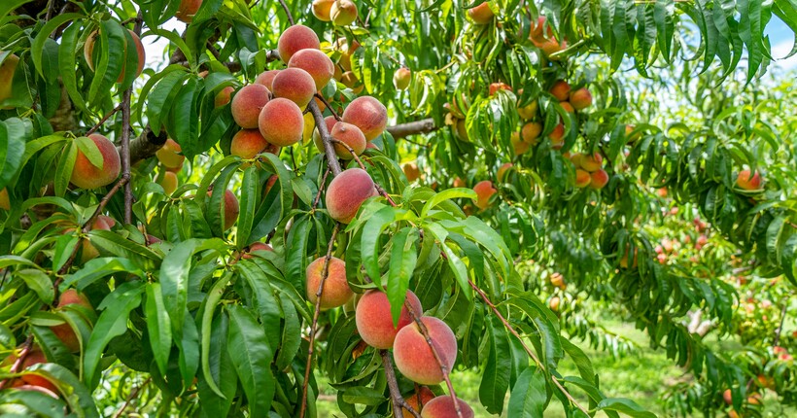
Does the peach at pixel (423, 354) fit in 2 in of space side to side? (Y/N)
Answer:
N
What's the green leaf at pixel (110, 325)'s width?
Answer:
1.0 in
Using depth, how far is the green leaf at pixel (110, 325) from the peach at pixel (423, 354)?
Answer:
11.6 in
